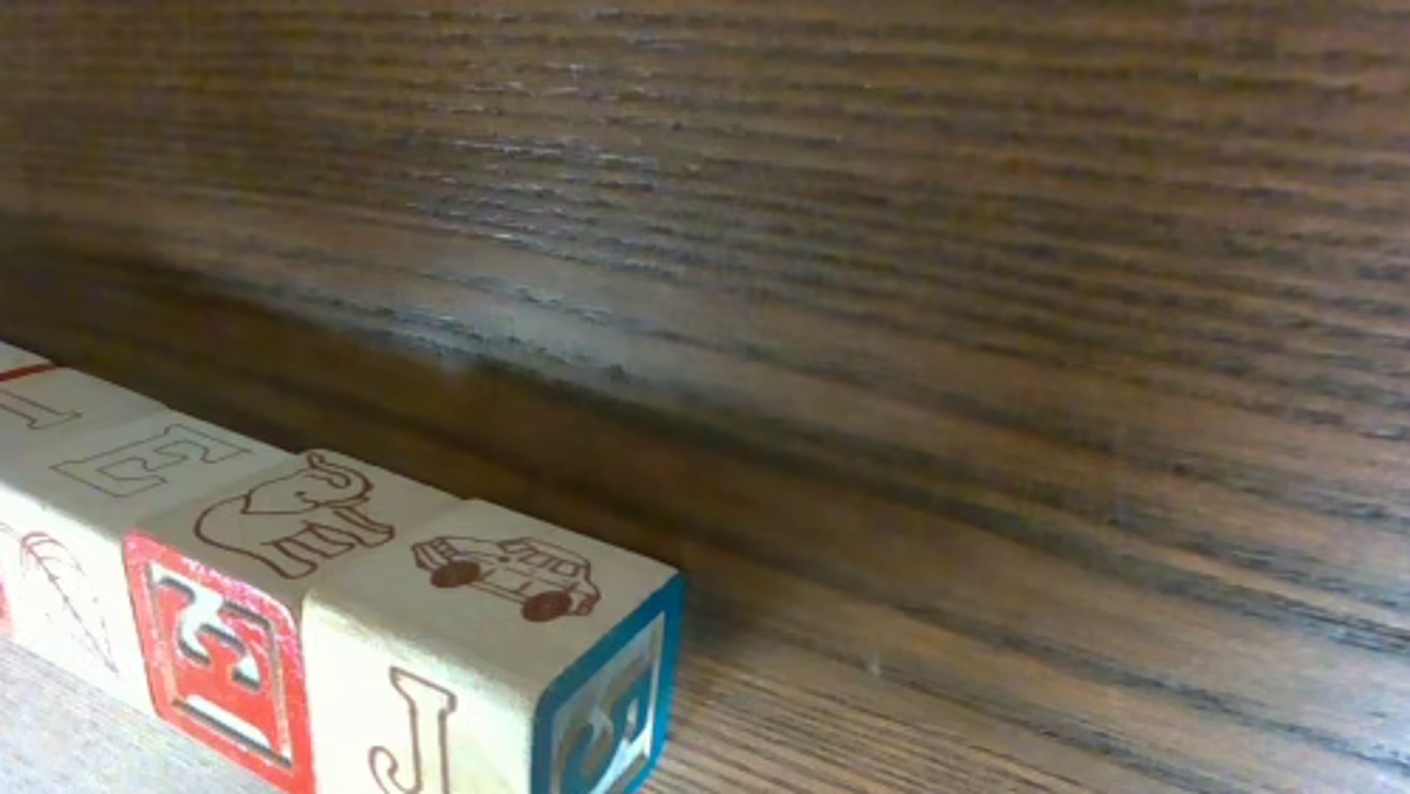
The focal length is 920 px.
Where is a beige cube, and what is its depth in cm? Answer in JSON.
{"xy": [495, 631], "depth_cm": 9.3}
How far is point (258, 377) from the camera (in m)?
0.134
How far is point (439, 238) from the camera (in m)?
0.108
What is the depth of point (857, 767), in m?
0.106
